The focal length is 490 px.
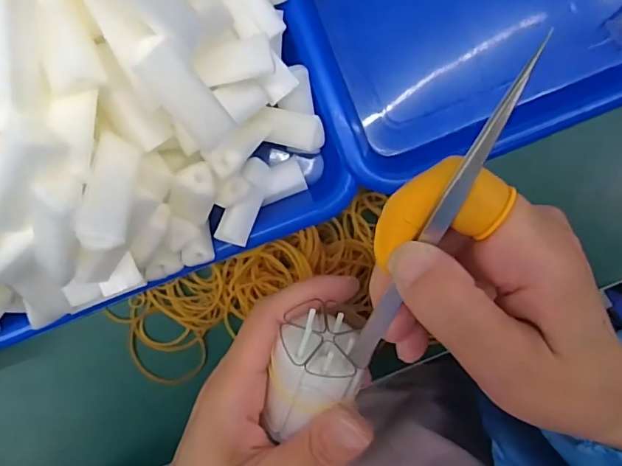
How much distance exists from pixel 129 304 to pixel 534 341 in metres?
0.23

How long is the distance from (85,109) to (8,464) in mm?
880

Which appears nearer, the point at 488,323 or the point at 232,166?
the point at 488,323

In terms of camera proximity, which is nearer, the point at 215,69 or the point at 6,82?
the point at 6,82

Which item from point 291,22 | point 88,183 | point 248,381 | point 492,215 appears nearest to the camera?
point 492,215

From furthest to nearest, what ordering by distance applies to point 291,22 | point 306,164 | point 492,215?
1. point 306,164
2. point 291,22
3. point 492,215

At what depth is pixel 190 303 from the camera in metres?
0.30

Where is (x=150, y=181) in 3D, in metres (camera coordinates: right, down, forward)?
(-0.072, -0.023, 0.220)

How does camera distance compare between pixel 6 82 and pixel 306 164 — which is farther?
pixel 306 164

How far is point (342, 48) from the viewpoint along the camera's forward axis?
0.919 feet

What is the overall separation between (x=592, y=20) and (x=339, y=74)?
0.15 meters

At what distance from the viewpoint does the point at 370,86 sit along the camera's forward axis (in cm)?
28.4

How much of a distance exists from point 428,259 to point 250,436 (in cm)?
11.6

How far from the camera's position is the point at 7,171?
0.16 meters

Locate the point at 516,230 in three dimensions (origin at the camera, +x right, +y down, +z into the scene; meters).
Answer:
(0.064, -0.001, 0.154)

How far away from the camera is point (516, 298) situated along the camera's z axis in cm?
16.4

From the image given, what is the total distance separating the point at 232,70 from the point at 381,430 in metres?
0.25

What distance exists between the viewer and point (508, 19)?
0.30 meters

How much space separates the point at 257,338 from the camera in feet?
0.70

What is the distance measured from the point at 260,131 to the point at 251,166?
0.02m

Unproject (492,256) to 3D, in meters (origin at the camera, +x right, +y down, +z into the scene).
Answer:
(0.059, 0.008, 0.160)

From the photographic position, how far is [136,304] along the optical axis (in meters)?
0.30

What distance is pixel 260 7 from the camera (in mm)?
227
